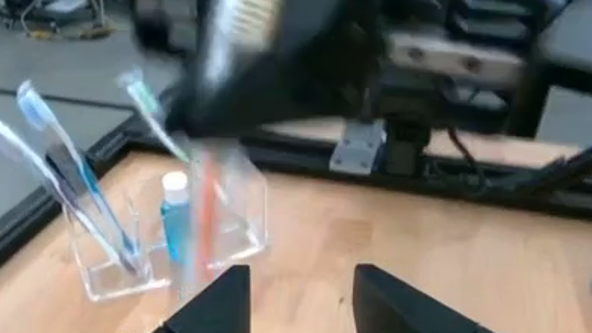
The range from the camera to the surface at column 18, row 199 is 208 cm.
The range from the camera to the surface at column 76, row 76 is 338 cm.
The range from the camera to the surface at column 585, row 329 is 42 cm.
The range from the camera to the surface at column 37, row 306 is 42 cm.
The range from the camera to the surface at column 108, row 292 is 44 cm.
